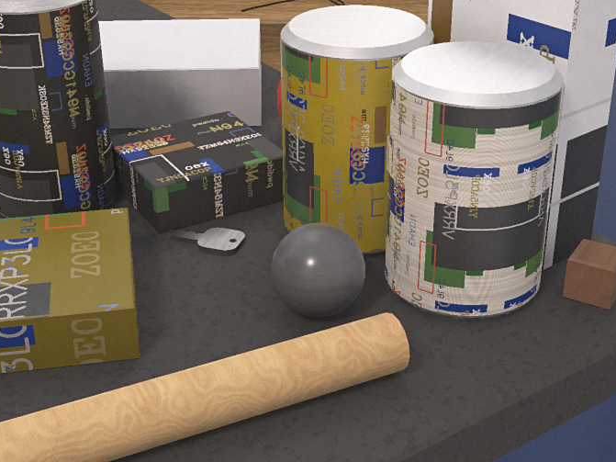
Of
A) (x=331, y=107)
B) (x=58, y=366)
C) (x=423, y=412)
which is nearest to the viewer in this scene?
(x=423, y=412)

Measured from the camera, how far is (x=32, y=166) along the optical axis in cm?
53.6

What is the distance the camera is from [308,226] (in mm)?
469

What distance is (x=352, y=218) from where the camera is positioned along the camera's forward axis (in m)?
0.513

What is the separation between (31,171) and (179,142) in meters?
0.087

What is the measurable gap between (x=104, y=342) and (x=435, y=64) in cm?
18.6

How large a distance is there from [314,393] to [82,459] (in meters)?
0.094

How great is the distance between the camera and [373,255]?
52.9 centimetres

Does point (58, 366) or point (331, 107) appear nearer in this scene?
point (58, 366)

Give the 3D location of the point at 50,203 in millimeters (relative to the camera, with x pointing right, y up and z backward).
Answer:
(-134, 14, -547)

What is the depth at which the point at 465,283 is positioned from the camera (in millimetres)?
463

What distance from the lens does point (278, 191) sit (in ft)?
1.895

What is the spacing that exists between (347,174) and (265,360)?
126 mm

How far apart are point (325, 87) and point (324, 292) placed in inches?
3.82

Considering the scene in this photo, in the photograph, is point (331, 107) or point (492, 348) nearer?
point (492, 348)

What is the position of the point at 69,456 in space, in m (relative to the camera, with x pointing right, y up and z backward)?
(-0.085, -0.081, -0.375)

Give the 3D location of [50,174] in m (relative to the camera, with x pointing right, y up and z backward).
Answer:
(-0.132, 0.029, -0.540)

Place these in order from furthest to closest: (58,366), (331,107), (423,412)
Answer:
(331,107)
(58,366)
(423,412)

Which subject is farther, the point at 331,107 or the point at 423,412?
the point at 331,107

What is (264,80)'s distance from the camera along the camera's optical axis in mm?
749

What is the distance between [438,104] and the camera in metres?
0.429

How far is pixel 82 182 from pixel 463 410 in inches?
9.54

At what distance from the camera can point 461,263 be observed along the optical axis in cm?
45.9
